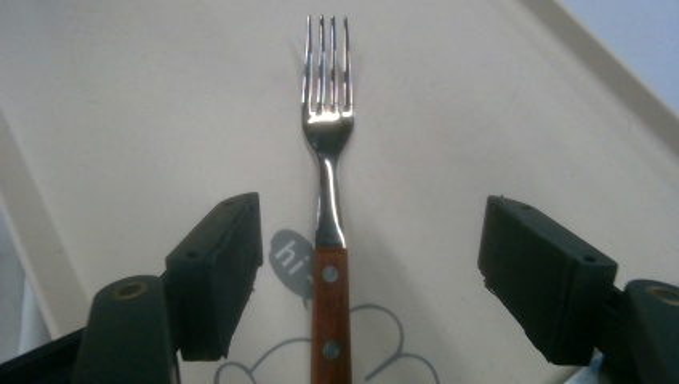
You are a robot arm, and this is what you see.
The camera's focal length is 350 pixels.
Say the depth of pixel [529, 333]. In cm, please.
Estimated at 7.9 cm.
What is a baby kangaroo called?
A joey.
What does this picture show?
A fork with a brown wooden handle lies on a pale tray between two dark gripper fingers.
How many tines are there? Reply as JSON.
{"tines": 4}
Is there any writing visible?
Yes, it says "hi".
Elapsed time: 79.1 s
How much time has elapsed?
The elapsed time is 79.1 seconds.
